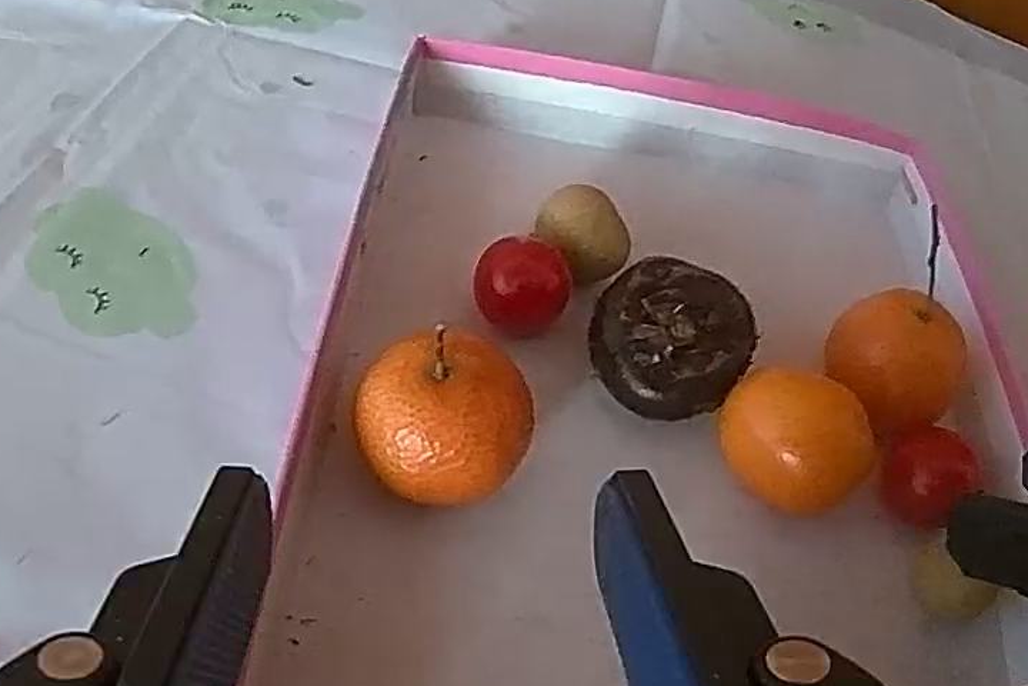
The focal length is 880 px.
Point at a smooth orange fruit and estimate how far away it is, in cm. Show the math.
Location: (447, 412)
Endpoints: (404, 338), (484, 497)
Apparent span = sqrt((484 - 404)^2 + (497 - 338)^2) = 178 px
Real span: about 3.8 cm
Depth = focal length * real span / apparent span = 880 * 3.8 / 178 = 18.8 cm
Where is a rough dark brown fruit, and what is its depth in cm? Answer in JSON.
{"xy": [668, 335], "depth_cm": 20.9}
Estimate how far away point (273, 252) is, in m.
0.253
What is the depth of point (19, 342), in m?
0.220
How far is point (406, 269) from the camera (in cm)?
24.8
